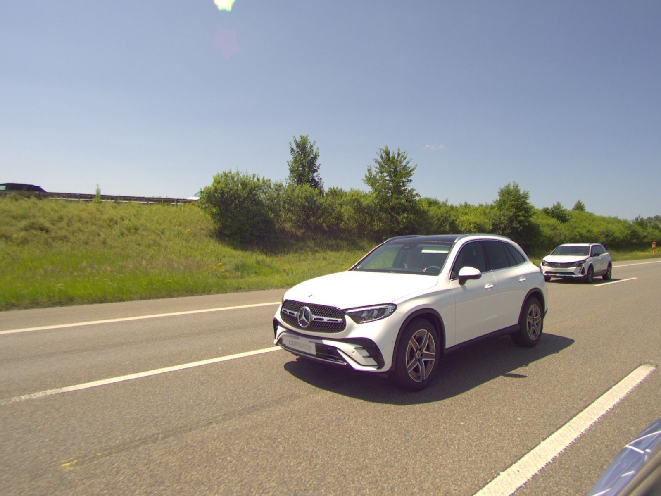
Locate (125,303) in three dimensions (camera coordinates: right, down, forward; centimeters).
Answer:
(-523, 137, 1022)

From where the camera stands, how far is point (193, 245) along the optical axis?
21.5m

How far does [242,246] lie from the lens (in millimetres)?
23641

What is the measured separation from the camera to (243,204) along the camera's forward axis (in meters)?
23.8

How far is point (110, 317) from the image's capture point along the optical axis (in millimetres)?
8251

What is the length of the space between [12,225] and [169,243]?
21.8ft

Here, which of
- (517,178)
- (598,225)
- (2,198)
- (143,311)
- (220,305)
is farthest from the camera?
(598,225)

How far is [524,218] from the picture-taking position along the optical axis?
144 feet

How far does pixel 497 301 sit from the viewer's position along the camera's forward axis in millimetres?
5425

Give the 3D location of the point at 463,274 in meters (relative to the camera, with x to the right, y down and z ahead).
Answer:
(1.60, 0.31, 5.06)

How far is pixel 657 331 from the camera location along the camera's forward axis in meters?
7.40

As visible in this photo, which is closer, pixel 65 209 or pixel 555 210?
pixel 65 209

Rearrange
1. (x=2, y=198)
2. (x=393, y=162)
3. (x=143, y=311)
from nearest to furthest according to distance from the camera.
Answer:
(x=143, y=311) → (x=2, y=198) → (x=393, y=162)

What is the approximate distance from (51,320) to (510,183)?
4713 centimetres

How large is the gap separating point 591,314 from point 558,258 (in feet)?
31.3

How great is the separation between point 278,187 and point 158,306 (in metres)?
17.7

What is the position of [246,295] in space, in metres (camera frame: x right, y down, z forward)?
(-2.51, 1.36, 12.09)

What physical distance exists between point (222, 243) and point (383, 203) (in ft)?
46.8

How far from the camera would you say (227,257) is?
21.1 metres

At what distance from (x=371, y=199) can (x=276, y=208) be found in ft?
28.0

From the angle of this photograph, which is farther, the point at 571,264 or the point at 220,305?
the point at 571,264

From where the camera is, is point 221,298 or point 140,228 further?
point 140,228

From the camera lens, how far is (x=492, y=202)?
53.2 m
